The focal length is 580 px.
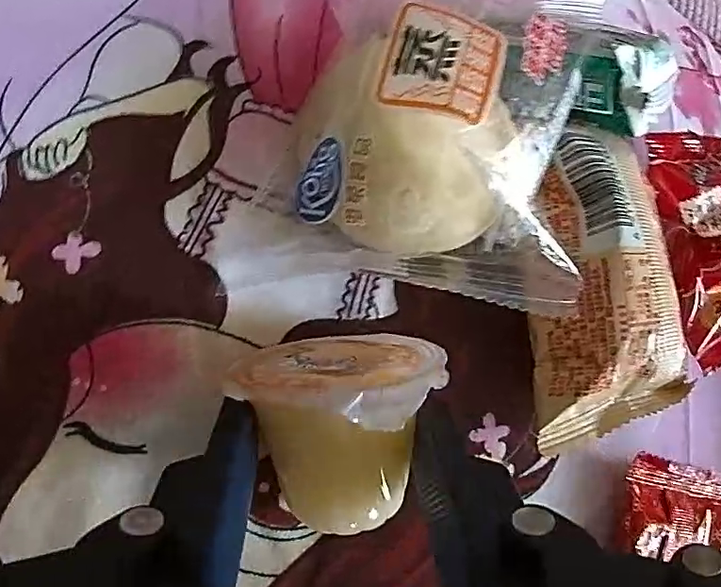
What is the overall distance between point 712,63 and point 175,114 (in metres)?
0.289

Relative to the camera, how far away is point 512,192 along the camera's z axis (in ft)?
0.425

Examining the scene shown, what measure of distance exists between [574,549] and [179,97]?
5.31 inches

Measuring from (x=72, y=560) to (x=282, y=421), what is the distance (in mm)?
51

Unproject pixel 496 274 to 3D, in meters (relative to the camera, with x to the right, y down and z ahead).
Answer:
(0.033, -0.004, 0.137)

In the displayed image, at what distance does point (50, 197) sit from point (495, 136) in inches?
4.07

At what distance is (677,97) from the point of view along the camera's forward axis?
0.234m

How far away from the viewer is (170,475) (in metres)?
0.092

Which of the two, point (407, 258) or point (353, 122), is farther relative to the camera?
point (407, 258)

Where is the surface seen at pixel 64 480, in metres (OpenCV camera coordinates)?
(-0.065, 0.042, 0.112)

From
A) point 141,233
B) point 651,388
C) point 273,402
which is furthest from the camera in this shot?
point 651,388

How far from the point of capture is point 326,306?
0.477 feet

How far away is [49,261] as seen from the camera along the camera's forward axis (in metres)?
0.120

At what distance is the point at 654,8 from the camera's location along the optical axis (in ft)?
0.857

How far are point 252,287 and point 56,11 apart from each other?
0.094 m

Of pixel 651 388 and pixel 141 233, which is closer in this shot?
pixel 141 233

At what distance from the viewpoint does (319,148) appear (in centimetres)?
12.6

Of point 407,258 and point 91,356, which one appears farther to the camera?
point 407,258

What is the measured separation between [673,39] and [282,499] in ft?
0.945

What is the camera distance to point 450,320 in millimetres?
157

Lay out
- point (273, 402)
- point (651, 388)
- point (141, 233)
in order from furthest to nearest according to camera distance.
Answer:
point (651, 388), point (141, 233), point (273, 402)

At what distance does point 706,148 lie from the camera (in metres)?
0.173

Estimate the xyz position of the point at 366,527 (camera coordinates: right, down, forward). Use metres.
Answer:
(0.002, 0.051, 0.119)
